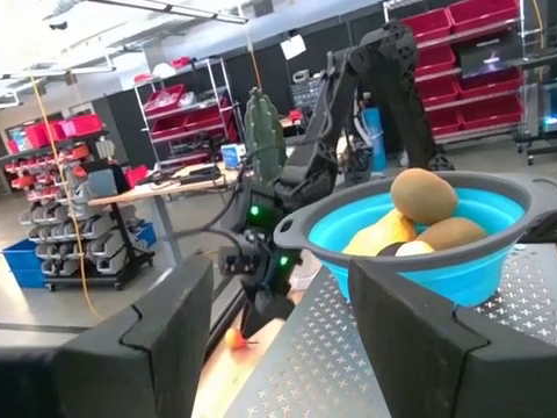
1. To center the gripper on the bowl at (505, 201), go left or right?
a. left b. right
b
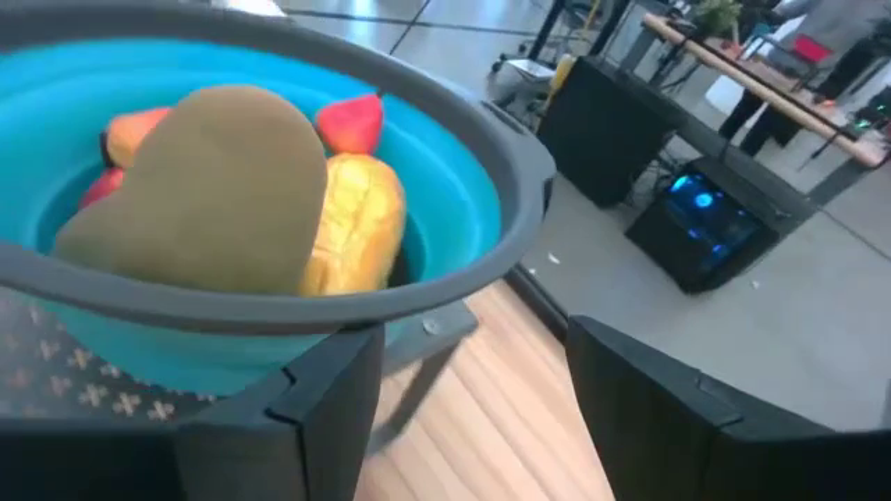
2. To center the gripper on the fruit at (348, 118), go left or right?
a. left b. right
a
